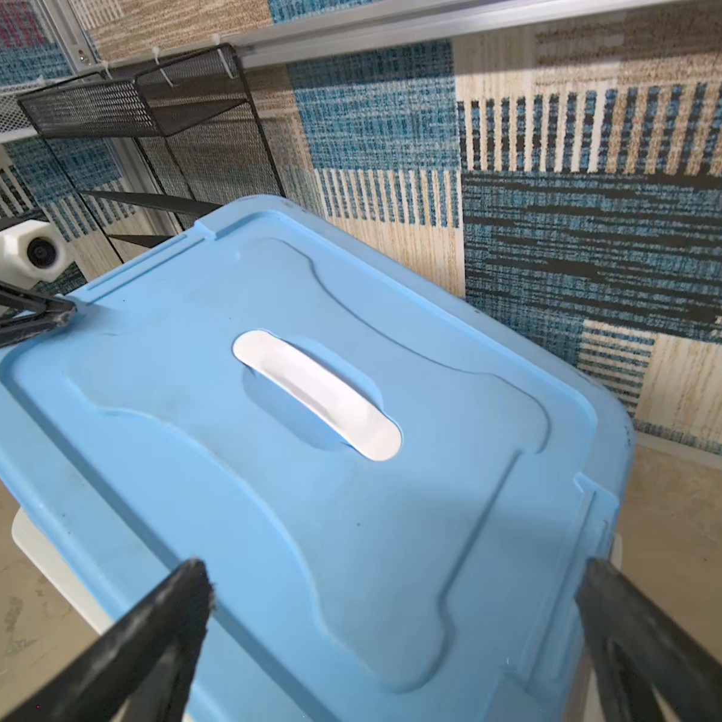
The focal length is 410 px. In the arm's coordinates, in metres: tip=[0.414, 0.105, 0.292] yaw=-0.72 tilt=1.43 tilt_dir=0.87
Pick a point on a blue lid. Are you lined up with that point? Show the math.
Blue lid: pixel (396, 573)
Spot straight below the gripper: (426, 717)
Error right in the image ~ -0.009 m
Error up in the image ~ 0.043 m
Image right, in the arm's axes = (cos(yaw), sin(yaw)) = (cos(-0.72), sin(-0.72)) = (0.752, -0.659)
Image up, in the arm's axes = (-sin(yaw), cos(yaw)) = (0.659, 0.752)
Move = error right * image right + error up * image up = -0.009 * (0.752, -0.659) + 0.043 * (0.659, 0.752) = (0.022, 0.038) m
Target = tip + move = (0.414, 0.105) + (0.022, 0.038) = (0.436, 0.143) m
Distance to move = sqrt(0.022**2 + 0.038**2) = 0.044 m
Lined up (within 0.02 m)? 0.044 >= 0.02, so no
